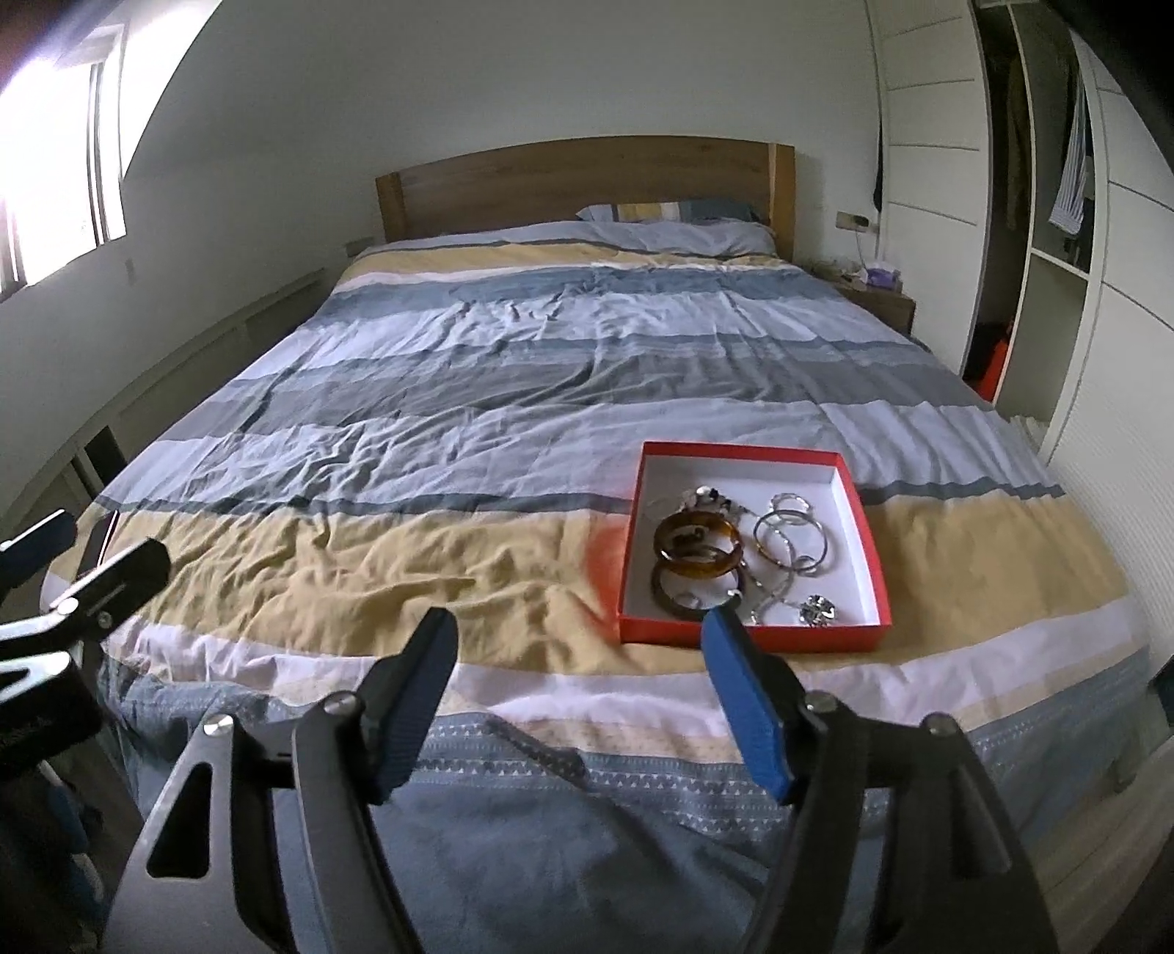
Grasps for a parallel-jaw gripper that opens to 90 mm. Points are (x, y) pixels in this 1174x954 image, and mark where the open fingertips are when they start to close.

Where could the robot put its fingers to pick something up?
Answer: [[649, 552], [747, 547]]

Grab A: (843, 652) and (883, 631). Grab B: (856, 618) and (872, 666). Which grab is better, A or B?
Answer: B

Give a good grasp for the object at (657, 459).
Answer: [[821, 616], [834, 672]]

